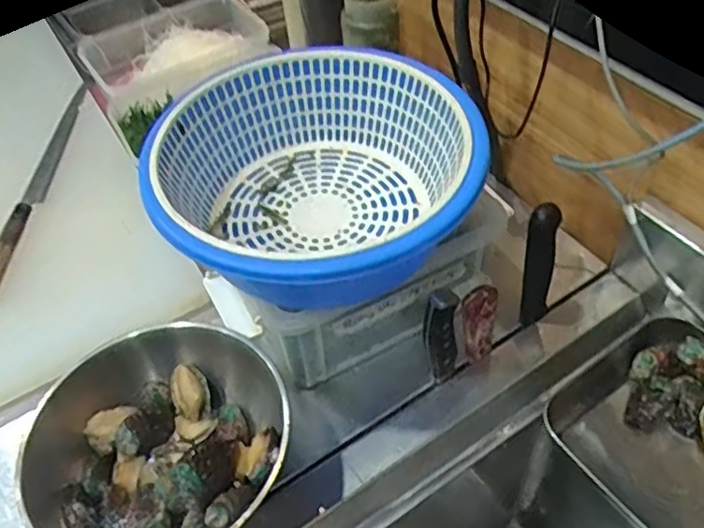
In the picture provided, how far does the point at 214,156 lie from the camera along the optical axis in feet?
2.126

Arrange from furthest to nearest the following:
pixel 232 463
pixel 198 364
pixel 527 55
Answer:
pixel 527 55 → pixel 198 364 → pixel 232 463

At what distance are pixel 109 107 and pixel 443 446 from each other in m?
0.646

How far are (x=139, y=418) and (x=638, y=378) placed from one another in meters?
0.470

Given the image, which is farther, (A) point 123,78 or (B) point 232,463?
(A) point 123,78

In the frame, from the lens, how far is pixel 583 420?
64.1 centimetres

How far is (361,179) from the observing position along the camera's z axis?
657 millimetres

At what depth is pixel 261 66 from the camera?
25.62 inches

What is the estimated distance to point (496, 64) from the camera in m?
0.755

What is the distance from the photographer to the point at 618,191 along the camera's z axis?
2.109ft

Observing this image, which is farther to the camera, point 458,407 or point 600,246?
point 600,246

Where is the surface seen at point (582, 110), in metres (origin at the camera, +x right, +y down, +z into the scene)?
(0.241, -0.160, 0.694)

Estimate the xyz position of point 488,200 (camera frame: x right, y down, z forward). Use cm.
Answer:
(13.3, -6.2, 65.0)

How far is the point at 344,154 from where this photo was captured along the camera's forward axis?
684 millimetres

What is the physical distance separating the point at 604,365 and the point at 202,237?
40.1cm

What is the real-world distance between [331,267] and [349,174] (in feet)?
0.692

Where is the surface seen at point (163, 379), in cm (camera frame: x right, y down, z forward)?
(-17.9, 11.0, 63.1)

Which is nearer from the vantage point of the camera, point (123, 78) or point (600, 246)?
point (600, 246)

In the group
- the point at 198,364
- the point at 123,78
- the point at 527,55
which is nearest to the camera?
the point at 198,364

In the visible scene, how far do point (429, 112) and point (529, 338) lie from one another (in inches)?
9.90

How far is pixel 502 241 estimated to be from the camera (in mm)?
760

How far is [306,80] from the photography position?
0.678 m

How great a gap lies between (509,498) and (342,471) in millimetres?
313
